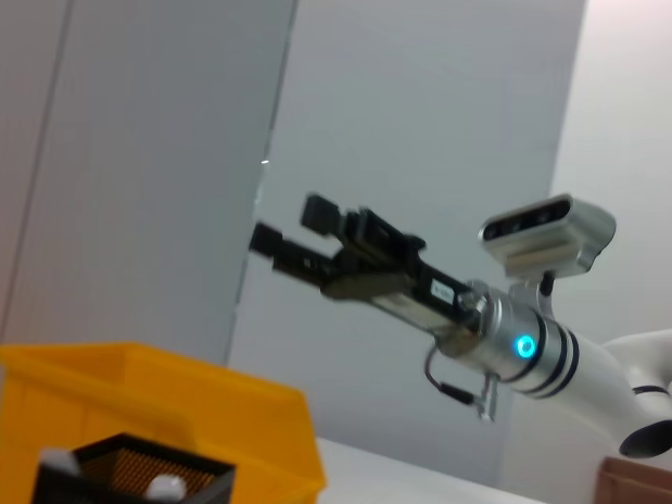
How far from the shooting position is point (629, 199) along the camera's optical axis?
257.1cm

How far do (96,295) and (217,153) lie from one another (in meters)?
0.252

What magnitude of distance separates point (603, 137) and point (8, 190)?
2442 mm

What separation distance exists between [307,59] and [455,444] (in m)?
0.578

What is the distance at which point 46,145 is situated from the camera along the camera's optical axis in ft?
1.861

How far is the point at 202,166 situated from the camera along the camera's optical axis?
79.7 cm

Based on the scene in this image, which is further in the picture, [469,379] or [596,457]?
[596,457]

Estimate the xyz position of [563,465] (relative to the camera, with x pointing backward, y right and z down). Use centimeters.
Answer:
(-266.3, 90.5, 84.9)

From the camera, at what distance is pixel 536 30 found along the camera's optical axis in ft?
3.031

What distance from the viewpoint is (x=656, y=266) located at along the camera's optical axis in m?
2.577

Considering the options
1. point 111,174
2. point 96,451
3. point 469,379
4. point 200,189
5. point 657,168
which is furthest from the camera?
point 657,168

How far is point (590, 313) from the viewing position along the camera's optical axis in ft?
8.589

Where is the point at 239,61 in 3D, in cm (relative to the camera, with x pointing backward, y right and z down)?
(-83.7, -12.2, -24.1)

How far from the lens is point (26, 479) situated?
1.511ft

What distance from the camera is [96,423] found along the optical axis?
0.432 m

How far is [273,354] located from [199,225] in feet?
0.760

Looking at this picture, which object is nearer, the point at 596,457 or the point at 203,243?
the point at 203,243

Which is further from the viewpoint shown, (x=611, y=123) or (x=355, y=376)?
(x=611, y=123)

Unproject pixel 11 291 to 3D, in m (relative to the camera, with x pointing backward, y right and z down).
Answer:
(-0.559, -0.274, 0.034)

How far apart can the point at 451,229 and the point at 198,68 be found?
0.400m

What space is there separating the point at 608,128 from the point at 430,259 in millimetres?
1943

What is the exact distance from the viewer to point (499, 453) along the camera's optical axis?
0.907 metres

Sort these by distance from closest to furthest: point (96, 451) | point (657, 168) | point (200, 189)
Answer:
point (96, 451)
point (200, 189)
point (657, 168)
